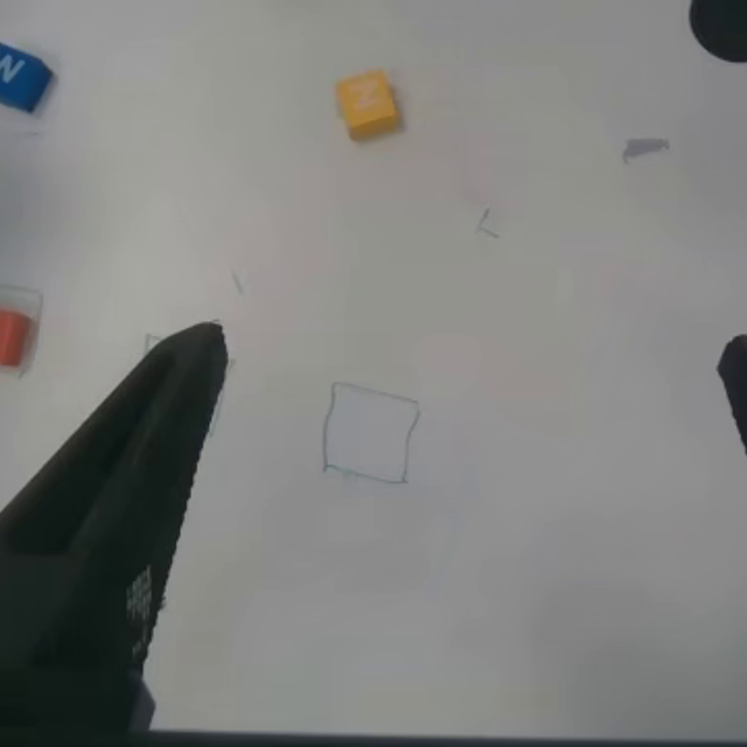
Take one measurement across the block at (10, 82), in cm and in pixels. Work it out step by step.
Physical size ≈ 3.2 cm
Edges: (1, 102), (26, 52)
Apparent size = √((26 − 1)² + (102 − 52)²) = 56 px
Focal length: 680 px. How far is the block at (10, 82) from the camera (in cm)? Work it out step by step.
Depth = focal length × physical size ÷ apparent size = 680 × 3.2 ÷ 56 = 38.9 cm
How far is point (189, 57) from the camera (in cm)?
40.3
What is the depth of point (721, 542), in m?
0.374
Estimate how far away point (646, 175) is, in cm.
39.8
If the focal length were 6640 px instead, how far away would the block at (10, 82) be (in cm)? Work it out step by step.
Depth = focal length × physical size ÷ apparent size = 6640 × 3.2 ÷ 56 = 379.4 cm
